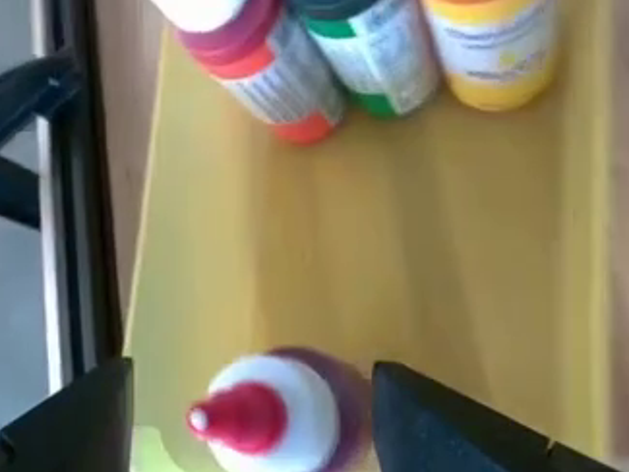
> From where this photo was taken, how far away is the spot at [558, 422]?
Approximately 0.200 m
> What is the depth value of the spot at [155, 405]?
Approximately 0.185 m
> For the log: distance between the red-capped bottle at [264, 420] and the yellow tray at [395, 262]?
Approximately 0.112 m
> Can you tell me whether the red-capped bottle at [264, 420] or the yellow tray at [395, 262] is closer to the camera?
The red-capped bottle
